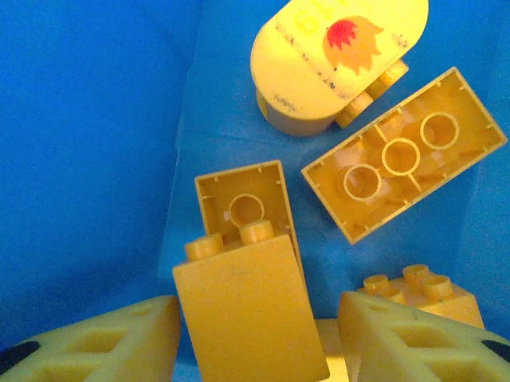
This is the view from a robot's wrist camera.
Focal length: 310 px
Query: After turning this image 90 degrees to the right, is the yellow lego near (440, 130) in the top or bottom half?
Result: Bottom
Query: If you stood in front of the camera looking at it, would the blue bin near (174, 87) be on your left?
Result: No
